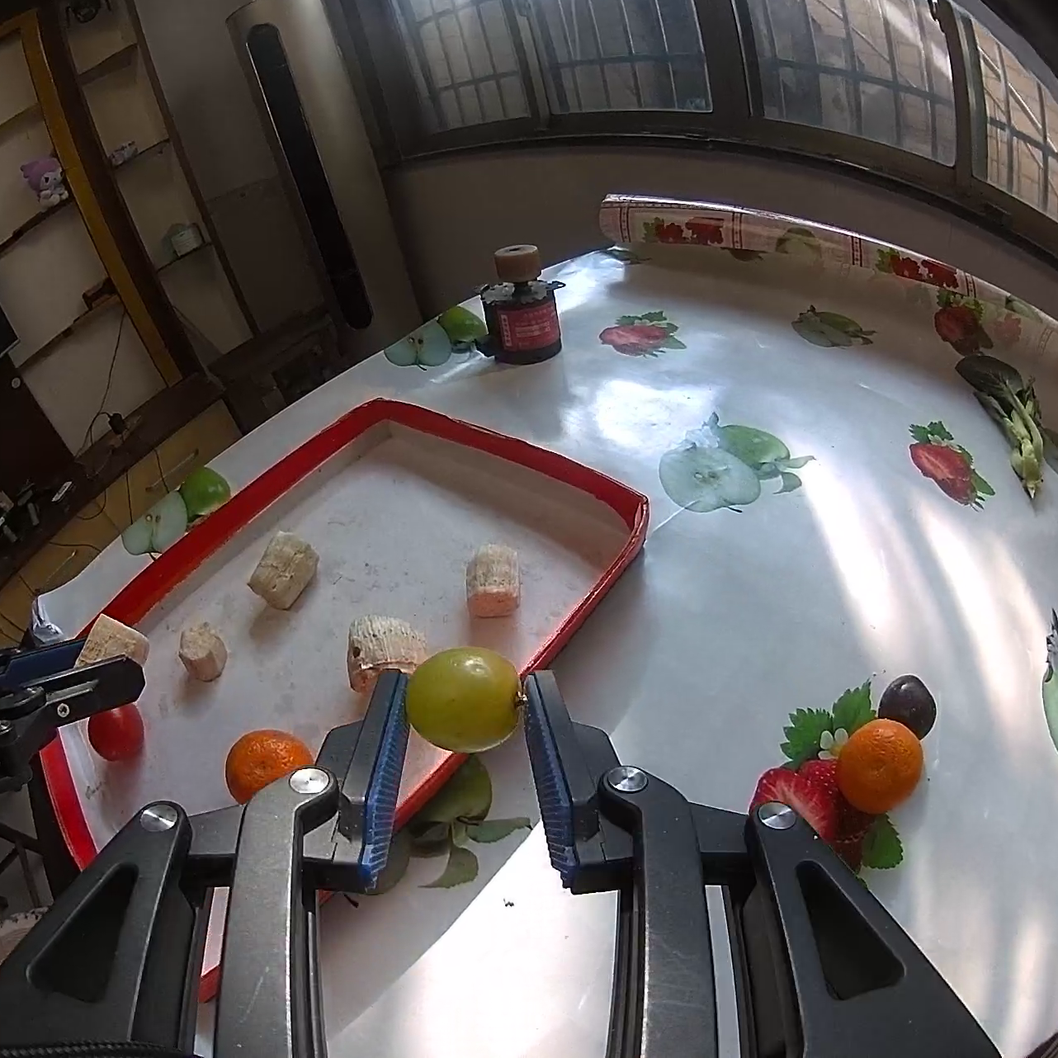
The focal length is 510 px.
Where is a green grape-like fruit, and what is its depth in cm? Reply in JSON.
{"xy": [463, 699], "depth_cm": 10.9}
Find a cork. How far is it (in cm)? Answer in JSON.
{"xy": [517, 265], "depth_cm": 32.7}
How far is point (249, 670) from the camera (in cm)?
23.3
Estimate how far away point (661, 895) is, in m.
0.053
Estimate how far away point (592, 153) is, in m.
1.092
